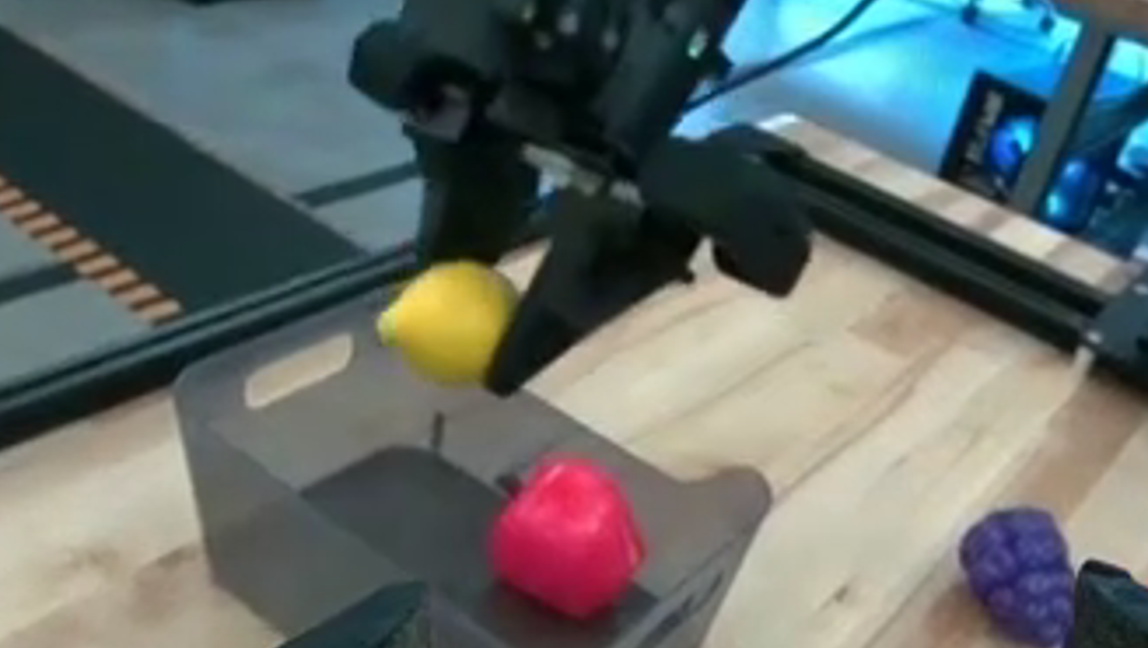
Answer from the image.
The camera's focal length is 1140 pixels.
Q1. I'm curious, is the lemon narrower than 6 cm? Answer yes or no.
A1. Yes

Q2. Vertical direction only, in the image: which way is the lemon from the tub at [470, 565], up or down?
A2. Up

